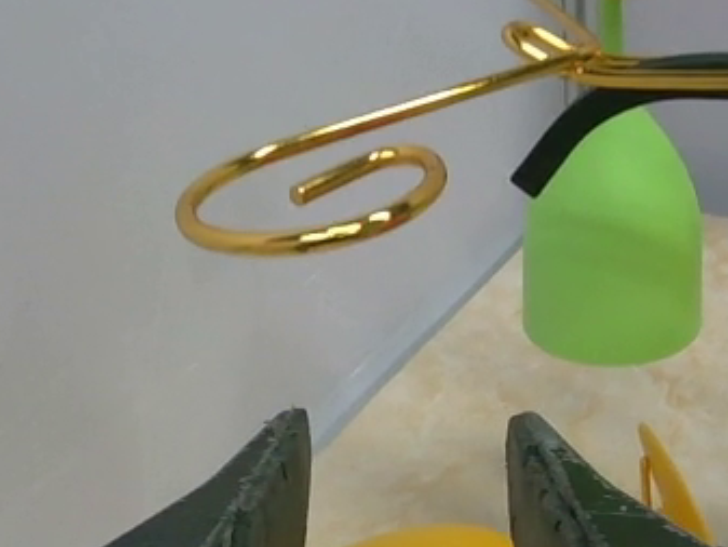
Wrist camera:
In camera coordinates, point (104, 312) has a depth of 42.0 cm.
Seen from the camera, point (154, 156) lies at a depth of 42.8 cm.
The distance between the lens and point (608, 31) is 33.3 cm.
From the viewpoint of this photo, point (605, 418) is 51.1 cm away.
